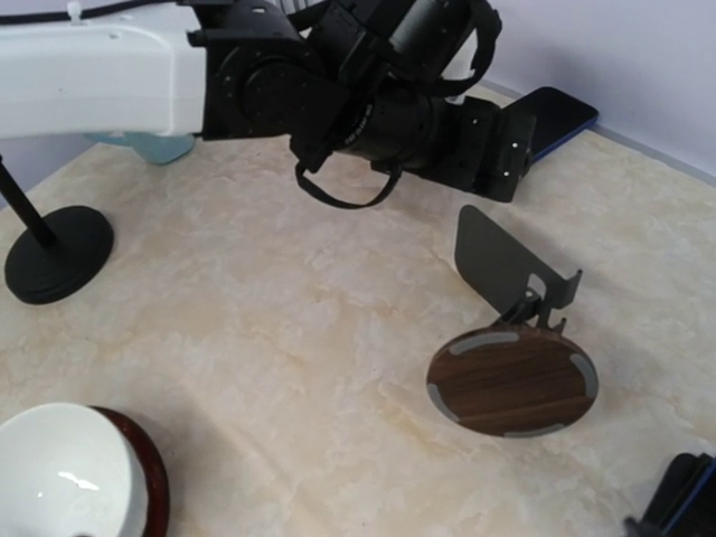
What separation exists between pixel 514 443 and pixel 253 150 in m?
0.376

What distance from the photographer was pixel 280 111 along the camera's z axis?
0.285 metres

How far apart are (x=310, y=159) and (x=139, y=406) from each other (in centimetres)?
21.6

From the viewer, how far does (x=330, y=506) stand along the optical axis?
0.325 meters

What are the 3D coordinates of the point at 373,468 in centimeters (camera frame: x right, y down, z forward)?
(1.3, 12.1, 33.7)

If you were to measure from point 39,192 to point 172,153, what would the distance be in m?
0.167

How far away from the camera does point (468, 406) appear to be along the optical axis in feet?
1.048

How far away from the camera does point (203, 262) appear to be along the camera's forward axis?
1.546 ft

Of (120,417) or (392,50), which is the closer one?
(392,50)

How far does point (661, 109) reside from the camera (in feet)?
1.528

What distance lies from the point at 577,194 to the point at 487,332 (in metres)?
0.232

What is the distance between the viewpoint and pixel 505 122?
398 millimetres

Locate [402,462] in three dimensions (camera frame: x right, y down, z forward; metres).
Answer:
(0.030, 0.118, 0.336)

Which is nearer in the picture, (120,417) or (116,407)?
(120,417)

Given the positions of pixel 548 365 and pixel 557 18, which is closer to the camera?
pixel 548 365

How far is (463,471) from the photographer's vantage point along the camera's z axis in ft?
1.071

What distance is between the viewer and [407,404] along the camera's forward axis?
1.184 ft

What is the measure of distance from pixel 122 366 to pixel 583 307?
342 mm

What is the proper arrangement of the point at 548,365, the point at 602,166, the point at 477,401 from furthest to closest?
the point at 602,166
the point at 477,401
the point at 548,365

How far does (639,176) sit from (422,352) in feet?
0.826

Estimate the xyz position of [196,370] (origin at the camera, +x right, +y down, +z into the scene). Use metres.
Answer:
(-0.113, 0.074, 0.403)

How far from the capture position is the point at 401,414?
0.357 metres

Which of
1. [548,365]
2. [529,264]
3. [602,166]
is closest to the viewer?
[548,365]
